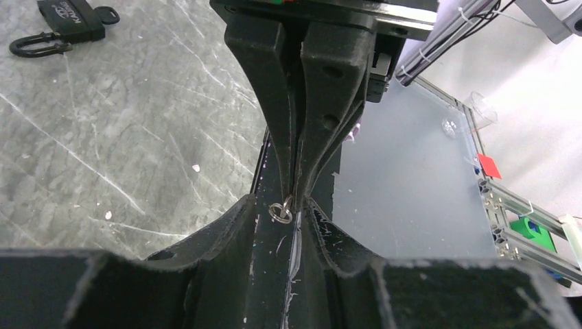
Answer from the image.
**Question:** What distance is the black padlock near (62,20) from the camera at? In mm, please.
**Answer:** 343

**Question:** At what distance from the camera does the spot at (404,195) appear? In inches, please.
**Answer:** 20.6

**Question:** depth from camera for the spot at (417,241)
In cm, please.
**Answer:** 48.3

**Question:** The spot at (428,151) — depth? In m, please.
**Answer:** 0.635

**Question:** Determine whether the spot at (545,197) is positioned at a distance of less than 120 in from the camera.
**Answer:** yes

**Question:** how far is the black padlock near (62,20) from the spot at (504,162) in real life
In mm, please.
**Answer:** 1589

